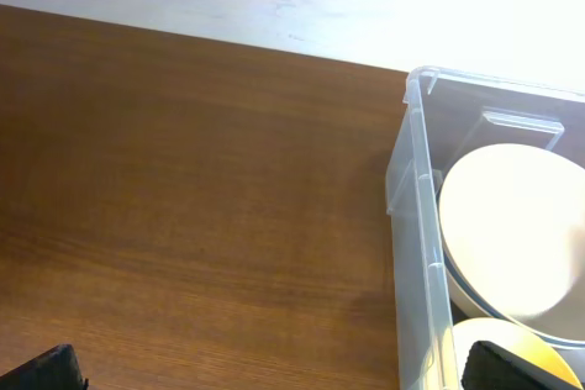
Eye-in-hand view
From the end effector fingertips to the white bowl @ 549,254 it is 43.2 cm.
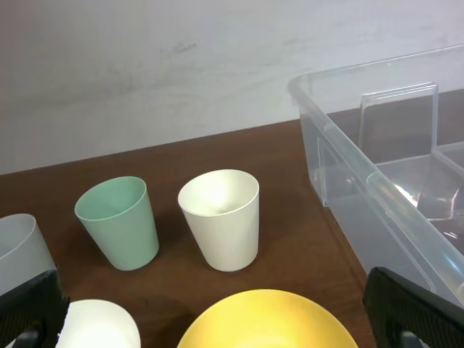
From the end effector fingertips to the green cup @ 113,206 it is 29.7 cm.
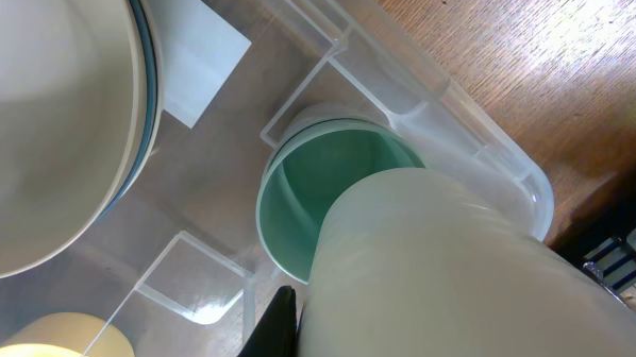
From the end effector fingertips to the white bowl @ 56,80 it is 20.8 cm.
